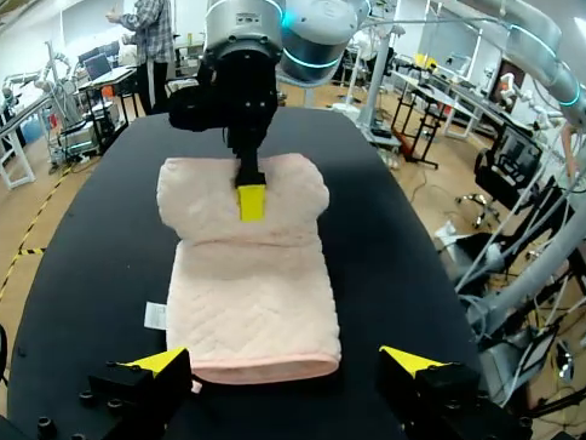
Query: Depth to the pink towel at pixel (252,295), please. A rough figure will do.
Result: In this image, the depth of the pink towel at pixel (252,295) is roughly 10 inches.
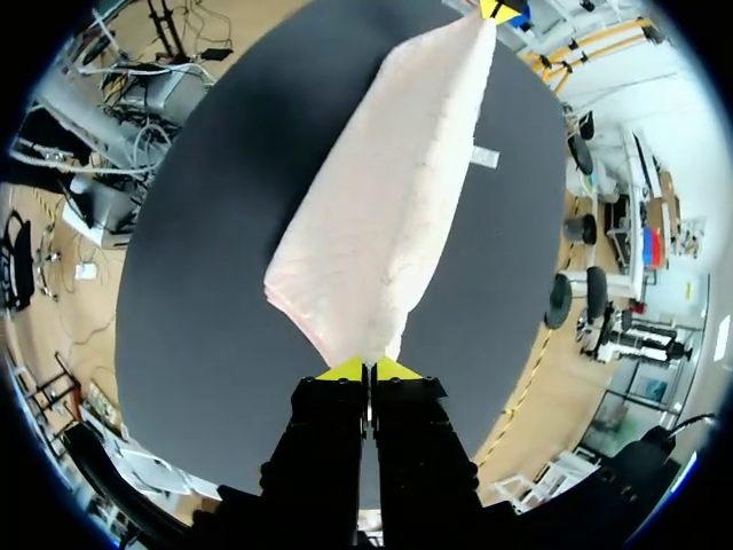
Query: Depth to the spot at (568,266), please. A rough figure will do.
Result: In this image, the depth of the spot at (568,266) is roughly 57 inches.
